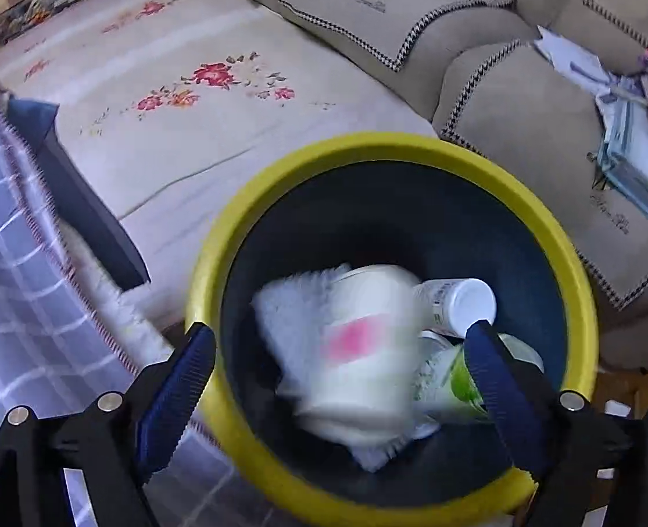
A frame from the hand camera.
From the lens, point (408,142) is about 0.213 metres away.
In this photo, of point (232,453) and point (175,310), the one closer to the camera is point (232,453).
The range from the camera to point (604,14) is 0.626 metres.
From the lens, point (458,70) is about 0.682 metres away.
